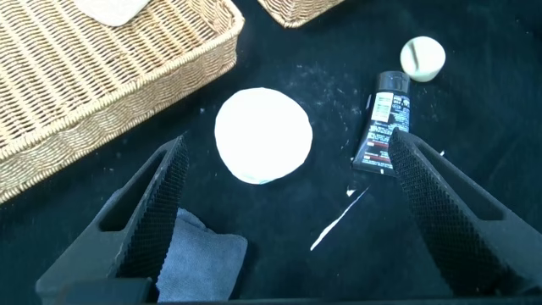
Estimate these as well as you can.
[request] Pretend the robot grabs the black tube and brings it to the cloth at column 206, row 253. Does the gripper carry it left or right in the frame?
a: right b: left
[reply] b
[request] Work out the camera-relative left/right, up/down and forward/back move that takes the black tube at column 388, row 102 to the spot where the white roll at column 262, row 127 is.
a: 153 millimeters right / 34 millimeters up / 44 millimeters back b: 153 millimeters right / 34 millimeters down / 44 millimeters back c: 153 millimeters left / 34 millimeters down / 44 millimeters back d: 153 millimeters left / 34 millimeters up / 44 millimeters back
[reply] c
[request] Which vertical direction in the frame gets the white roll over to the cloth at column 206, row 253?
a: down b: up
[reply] a
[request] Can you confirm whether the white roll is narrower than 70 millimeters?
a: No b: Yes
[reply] a
